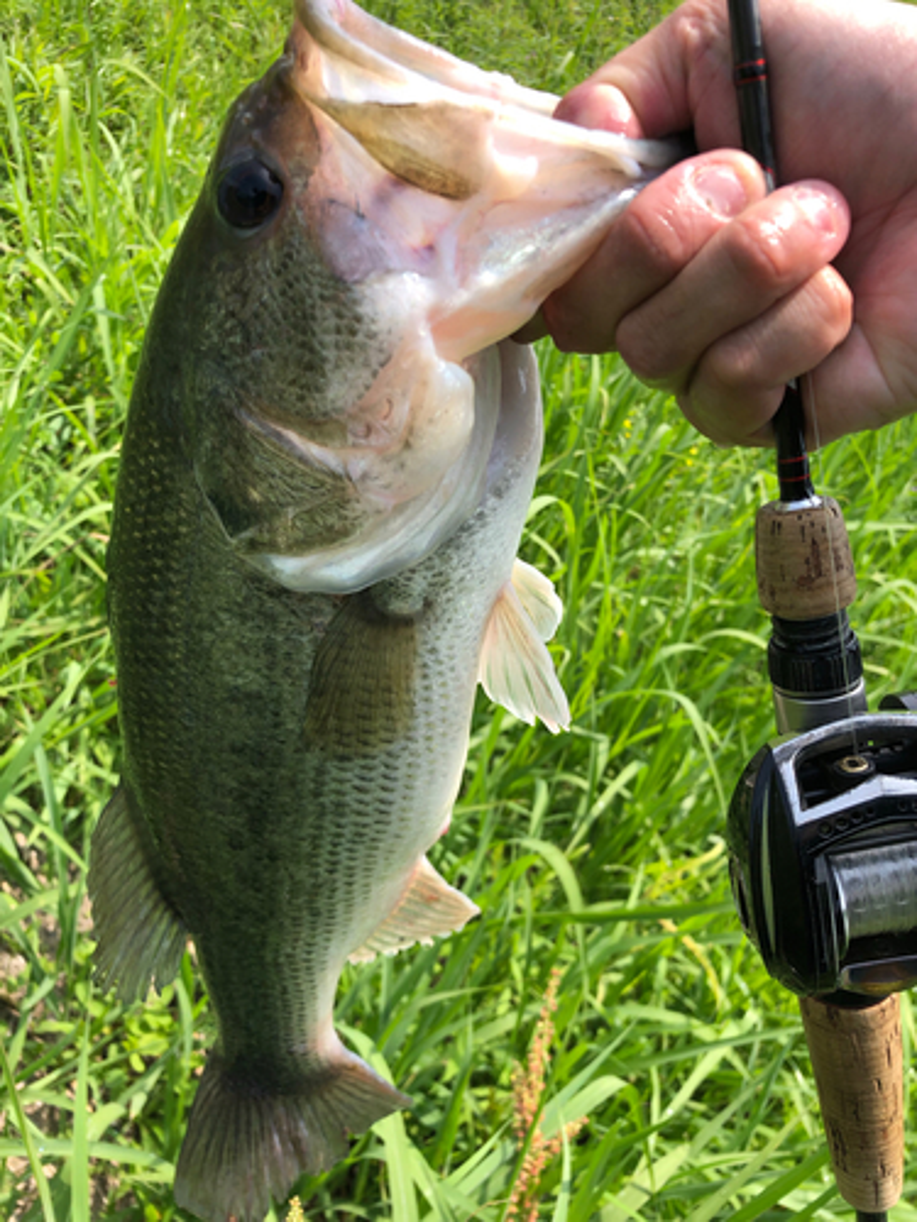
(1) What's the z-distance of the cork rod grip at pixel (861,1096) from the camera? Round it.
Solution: roughly 0.53 meters
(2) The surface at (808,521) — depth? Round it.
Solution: roughly 0.49 meters
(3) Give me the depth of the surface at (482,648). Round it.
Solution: roughly 0.55 meters
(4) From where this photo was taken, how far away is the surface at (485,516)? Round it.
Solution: roughly 0.51 meters
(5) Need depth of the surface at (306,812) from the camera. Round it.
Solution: roughly 0.55 meters
